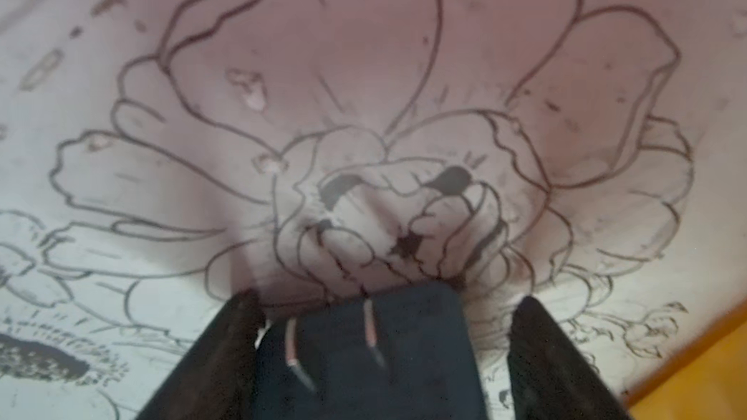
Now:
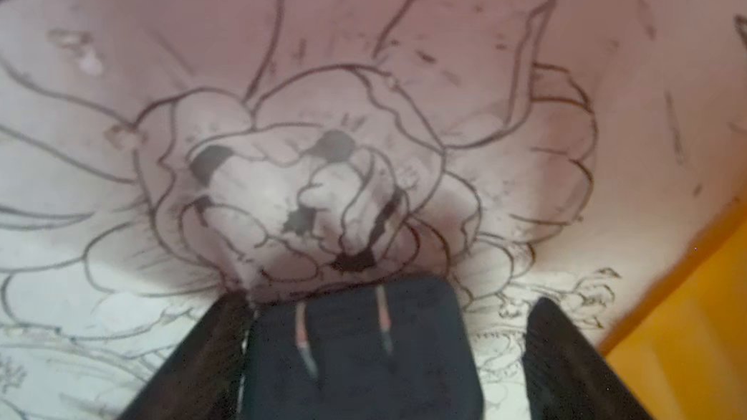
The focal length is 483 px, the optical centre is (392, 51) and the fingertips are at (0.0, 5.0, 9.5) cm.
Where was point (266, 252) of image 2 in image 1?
[369, 272]
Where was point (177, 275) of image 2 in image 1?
[285, 288]
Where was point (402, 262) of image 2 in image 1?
[489, 287]
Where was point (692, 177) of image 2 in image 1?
out of view
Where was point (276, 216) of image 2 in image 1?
[386, 240]
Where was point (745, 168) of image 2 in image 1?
out of view
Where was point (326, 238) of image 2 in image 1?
[426, 262]
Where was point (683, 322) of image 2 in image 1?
out of view
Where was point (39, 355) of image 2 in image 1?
[145, 353]
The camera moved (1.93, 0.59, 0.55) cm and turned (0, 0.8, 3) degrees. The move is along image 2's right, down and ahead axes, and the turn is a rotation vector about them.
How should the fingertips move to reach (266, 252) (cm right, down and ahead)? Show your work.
Match in image 1: (369, 272)
Lens distortion: small
Corrected for the turn = (369, 272) rotated by (0, -0.8, -3) degrees = (374, 273)
Disparity in x = 374 - 266 = 108 px
Pixels from centre = 374 - 392 = -18 px
Depth = (focal length * move right - pixels from centre * move ahead) / disparity = (483 * 1.93 - (-18) * 0.55) / 108 = (932.19 - (-9.9)) / 108 = 942.09 / 108 = 8.7 cm
Right of the camera ≈ -2.3 cm
Down from the camera ≈ 3.4 cm
Offset = (right, down, depth) - fingertips = (-2.3, 3.4, 8.7) - (0.0, 5.0, 9.5) = (-2.3, -1.6, -0.8) cm
Would closing now pinch that exact spot? no
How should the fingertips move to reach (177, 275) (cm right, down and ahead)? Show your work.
Match in image 1: (285, 288)
Lens distortion: small
Corrected for the turn = (285, 288) rotated by (0, -0.8, -3) degrees = (291, 294)
Disparity in x = 291 - 177 = 114 px
Pixels from centre = 291 - 392 = -101 px
Depth = (focal length * move right - pixels from centre * move ahead) / disparity = (483 * 1.93 - (-101) * 0.55) / 114 = (932.19 - (-55.55)) / 114 = 987.74 / 114 = 8.7 cm
Right of the camera ≈ -3.9 cm
Down from the camera ≈ 3.8 cm
Offset = (right, down, depth) - fingertips = (-3.9, 3.8, 8.7) - (0.0, 5.0, 9.5) = (-3.9, -1.2, -0.8) cm
Would closing now pinch that exact spot? maybe
